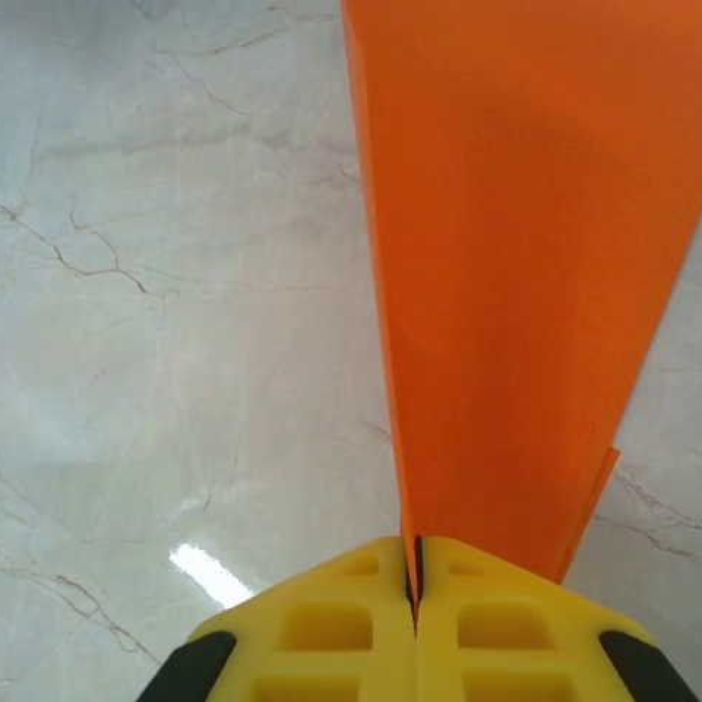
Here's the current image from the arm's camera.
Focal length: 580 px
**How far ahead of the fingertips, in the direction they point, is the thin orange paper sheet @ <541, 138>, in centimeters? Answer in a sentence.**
Along where the gripper points, the separation between its tips and the thin orange paper sheet @ <541, 138> is 6.1 cm.

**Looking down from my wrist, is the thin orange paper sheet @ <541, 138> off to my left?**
Nope

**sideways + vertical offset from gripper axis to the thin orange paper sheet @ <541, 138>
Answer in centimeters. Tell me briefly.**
Shift 2.7 cm to the right and 6.0 cm up.

